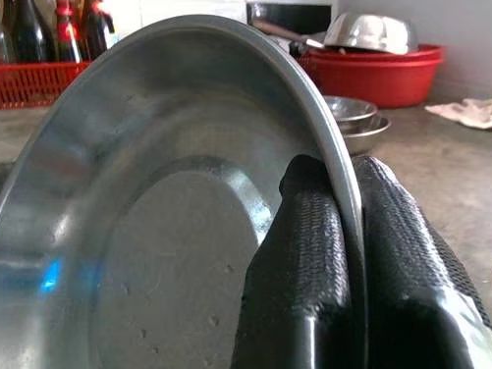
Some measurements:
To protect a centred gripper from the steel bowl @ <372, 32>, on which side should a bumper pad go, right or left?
right
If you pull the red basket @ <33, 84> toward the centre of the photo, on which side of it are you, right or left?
right
